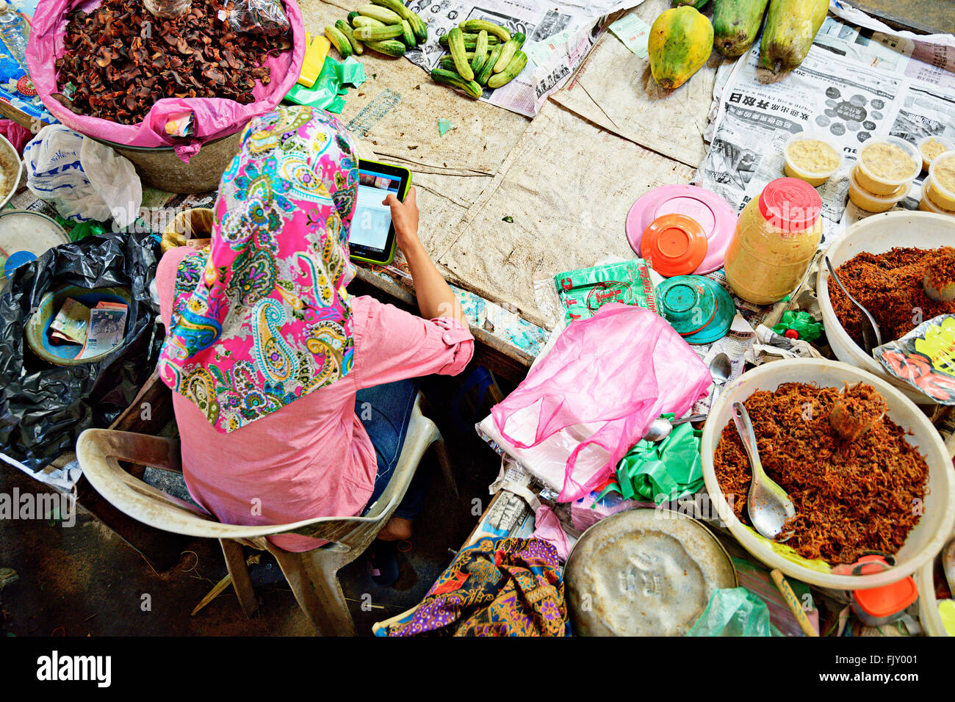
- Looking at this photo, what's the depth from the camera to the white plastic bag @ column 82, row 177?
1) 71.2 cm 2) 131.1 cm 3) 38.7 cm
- 2)
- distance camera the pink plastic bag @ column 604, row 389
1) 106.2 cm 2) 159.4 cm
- 1)
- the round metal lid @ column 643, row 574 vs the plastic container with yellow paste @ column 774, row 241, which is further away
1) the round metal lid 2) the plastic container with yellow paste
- 2)
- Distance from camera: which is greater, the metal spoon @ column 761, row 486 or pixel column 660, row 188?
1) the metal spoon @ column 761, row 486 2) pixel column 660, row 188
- 2)
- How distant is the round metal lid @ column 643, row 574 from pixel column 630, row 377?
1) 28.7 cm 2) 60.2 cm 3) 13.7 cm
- 1)
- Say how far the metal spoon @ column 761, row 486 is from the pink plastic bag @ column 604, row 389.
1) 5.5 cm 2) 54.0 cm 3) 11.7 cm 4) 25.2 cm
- 4)
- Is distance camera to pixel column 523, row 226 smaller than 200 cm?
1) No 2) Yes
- 2)
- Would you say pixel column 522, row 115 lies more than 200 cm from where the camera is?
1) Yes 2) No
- 2)
